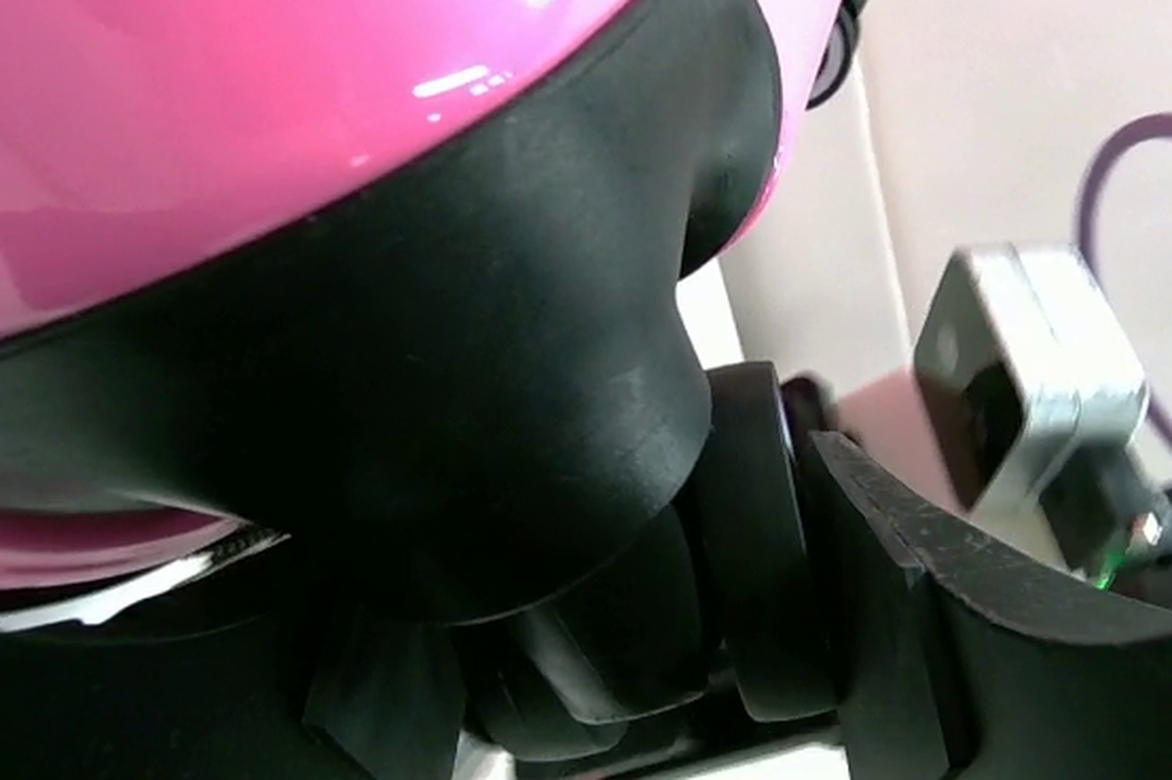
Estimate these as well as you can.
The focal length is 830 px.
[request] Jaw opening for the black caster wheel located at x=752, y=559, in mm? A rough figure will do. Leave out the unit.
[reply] 14
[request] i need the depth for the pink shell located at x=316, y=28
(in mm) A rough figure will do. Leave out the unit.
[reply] 54
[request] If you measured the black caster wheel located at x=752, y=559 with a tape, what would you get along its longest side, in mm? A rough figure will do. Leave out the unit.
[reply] 52
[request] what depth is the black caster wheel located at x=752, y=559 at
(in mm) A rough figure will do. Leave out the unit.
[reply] 113
